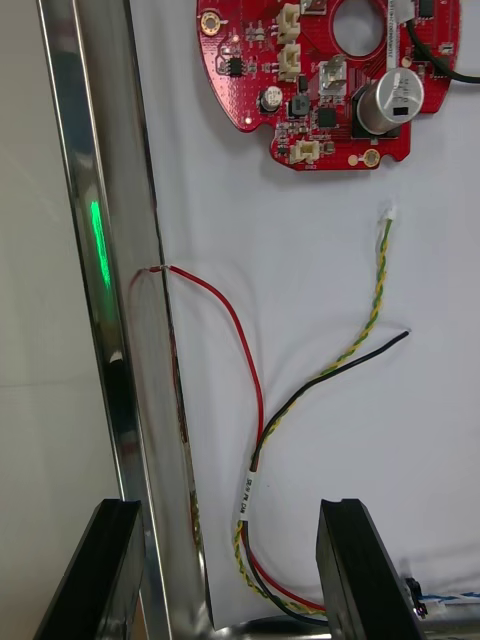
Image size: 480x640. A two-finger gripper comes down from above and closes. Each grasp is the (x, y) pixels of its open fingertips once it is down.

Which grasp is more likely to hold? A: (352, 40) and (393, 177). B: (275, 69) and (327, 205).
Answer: A

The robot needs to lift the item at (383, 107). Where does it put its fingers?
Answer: [[352, 54], [399, 162]]

